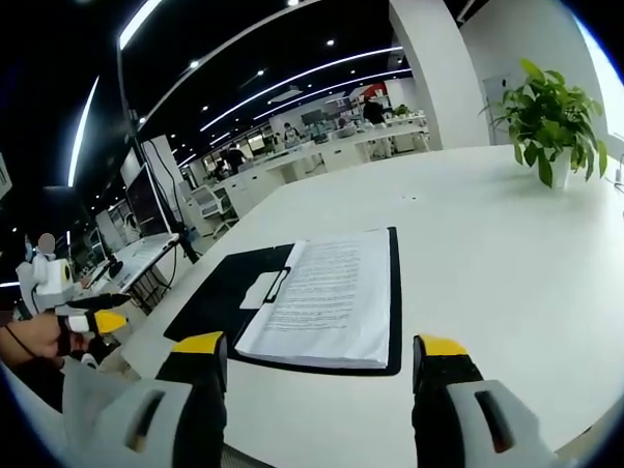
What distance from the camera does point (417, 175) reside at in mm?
683

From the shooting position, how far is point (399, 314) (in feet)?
0.83

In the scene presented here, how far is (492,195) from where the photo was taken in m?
0.40

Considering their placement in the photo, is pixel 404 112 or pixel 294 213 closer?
pixel 294 213

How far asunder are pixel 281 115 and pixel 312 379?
21.402ft

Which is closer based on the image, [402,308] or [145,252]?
[402,308]

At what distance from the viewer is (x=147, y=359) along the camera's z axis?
312 mm

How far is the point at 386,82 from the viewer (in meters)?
5.21

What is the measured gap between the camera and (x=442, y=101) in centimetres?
191.2

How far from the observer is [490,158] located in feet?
2.02

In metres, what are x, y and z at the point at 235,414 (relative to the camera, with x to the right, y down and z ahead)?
(-0.096, 0.222, 0.189)

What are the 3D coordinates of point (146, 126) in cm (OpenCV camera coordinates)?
(-340.6, -226.2, 314.0)

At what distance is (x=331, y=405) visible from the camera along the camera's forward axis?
17.8 centimetres

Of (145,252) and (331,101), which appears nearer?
(145,252)

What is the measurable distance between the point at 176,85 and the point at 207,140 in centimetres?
301.4

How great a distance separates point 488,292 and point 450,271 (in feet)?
0.24

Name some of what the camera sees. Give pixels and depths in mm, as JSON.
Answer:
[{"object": "white worktop", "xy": [494, 251], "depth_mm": 267}]

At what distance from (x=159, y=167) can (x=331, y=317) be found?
4818 millimetres
